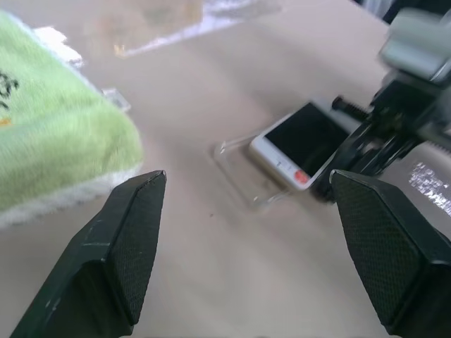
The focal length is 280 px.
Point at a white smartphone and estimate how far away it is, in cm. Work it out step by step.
Position in the image: (297, 148)
Edges: (281, 120), (329, 161)
Apparent size = √((329 − 281)² + (161 − 120)²) = 63 px
Actual size ≈ 5.4 cm
Depth = focal length × actual size / apparent size = 280 × 5.4 / 63 = 24.0 cm
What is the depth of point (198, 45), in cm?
30.2
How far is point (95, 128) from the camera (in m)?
0.16
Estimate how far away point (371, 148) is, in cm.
22.1
